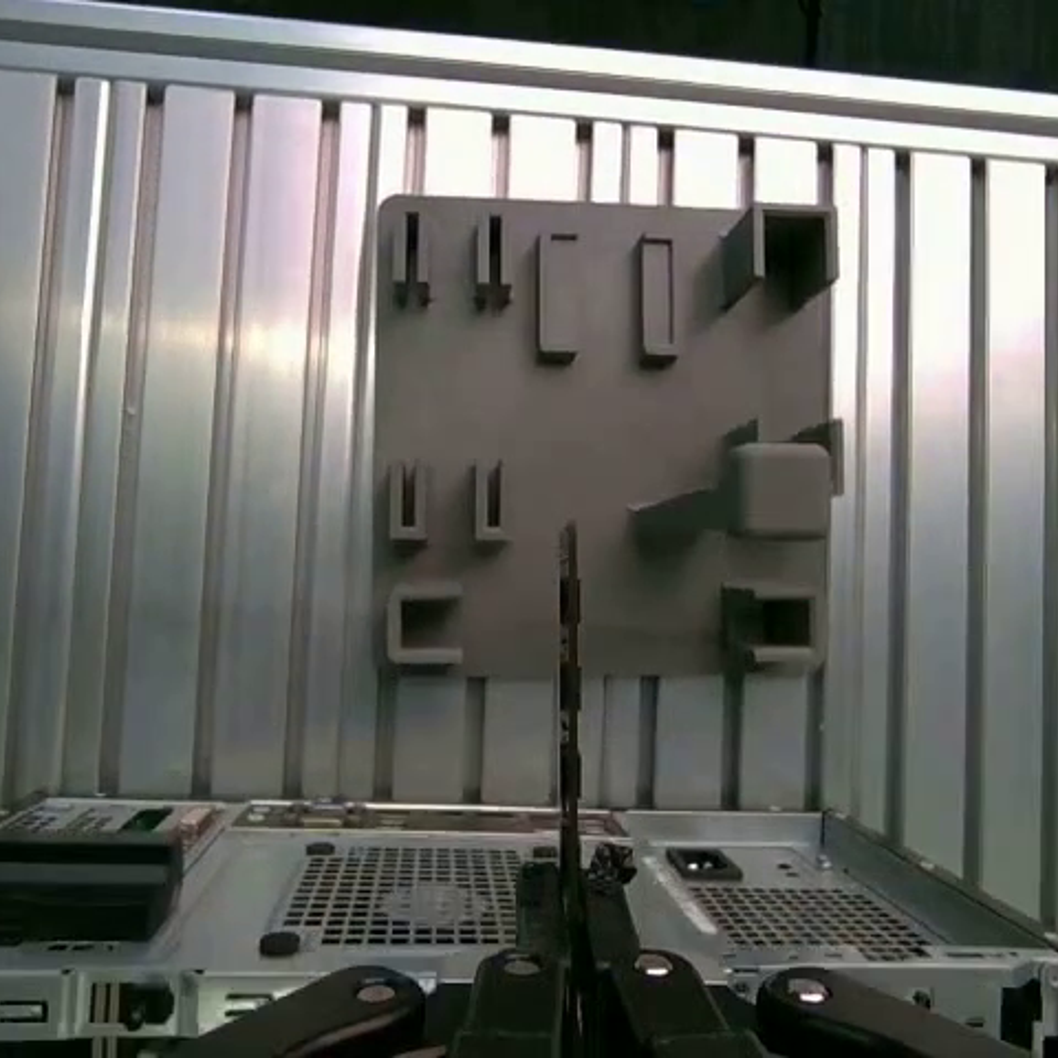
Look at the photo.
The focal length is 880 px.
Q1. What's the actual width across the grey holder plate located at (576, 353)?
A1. ~19.7 cm

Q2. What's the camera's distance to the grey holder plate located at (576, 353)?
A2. ~38.8 cm

